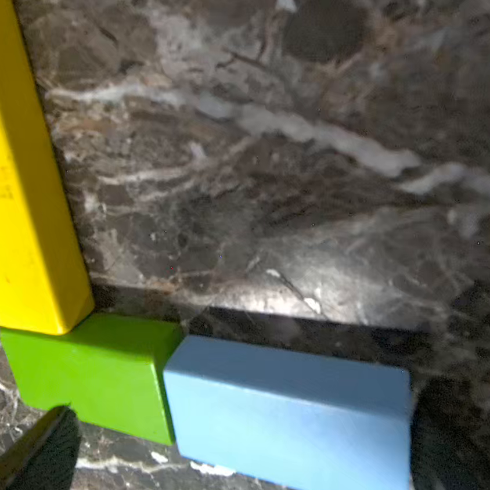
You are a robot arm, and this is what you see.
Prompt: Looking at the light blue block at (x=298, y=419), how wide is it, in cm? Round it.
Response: About 3 centimetres.

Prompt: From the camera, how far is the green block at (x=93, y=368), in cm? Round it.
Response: Roughly 11 centimetres.

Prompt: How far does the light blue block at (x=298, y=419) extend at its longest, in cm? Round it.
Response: It's 6 centimetres long.

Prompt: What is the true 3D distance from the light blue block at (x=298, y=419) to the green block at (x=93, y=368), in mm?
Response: Straight line: 59 millimetres.

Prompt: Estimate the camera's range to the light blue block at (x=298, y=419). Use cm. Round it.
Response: Approximately 9 centimetres.

